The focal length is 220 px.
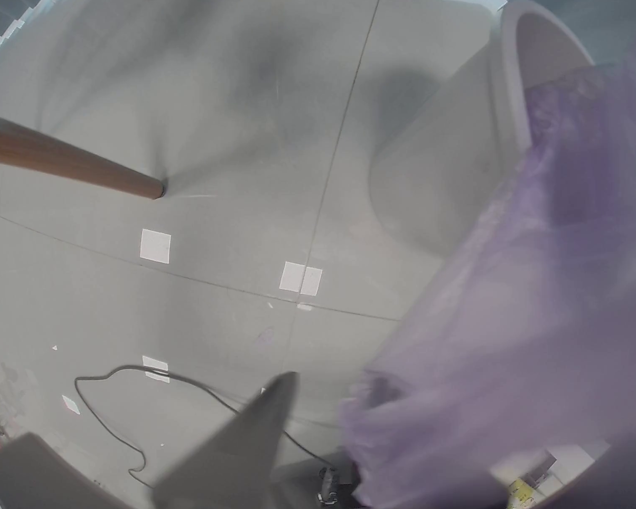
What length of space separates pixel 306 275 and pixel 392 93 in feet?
1.000

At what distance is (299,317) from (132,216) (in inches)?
11.85

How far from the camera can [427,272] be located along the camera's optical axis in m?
0.331

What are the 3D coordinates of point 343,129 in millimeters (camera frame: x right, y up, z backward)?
(35, 176, -283)

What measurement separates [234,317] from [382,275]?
232 mm

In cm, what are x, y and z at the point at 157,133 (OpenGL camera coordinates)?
(-23.6, 17.9, -25.4)

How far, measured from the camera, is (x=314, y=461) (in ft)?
1.183

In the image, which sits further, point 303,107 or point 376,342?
point 376,342

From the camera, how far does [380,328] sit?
33.4 cm

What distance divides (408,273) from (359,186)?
0.155 m

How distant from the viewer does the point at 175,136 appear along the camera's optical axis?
25.9cm

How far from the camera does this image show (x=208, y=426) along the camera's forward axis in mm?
345

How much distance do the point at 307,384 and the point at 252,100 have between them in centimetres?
44.7

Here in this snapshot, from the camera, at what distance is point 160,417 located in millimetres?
357

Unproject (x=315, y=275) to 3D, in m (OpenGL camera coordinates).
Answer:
(-0.003, -0.030, -0.312)

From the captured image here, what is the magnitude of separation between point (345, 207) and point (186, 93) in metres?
0.292

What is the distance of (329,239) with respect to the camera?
308 millimetres

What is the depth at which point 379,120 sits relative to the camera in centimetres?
28.3

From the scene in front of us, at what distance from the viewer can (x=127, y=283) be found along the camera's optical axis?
0.285m
